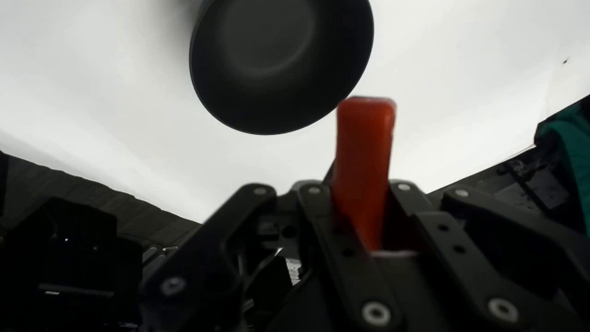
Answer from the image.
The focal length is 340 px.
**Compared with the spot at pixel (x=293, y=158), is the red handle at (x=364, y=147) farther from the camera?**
no

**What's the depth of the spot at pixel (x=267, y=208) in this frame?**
122 millimeters

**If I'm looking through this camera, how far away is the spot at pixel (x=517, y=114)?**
576 millimeters

